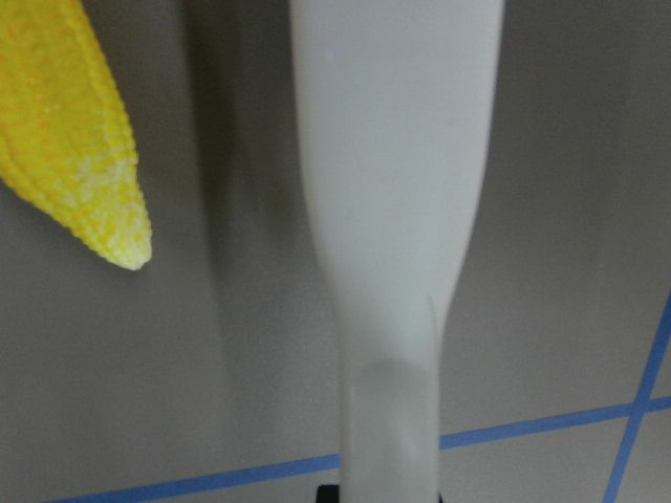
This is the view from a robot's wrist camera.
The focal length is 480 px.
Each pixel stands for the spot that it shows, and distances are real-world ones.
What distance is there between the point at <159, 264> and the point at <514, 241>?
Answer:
About 155mm.
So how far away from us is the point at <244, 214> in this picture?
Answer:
About 192mm.
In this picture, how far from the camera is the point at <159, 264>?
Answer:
About 192mm.
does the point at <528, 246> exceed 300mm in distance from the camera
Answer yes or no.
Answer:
No.
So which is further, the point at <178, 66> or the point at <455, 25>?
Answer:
The point at <178, 66>.
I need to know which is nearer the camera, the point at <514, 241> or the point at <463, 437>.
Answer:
The point at <514, 241>.
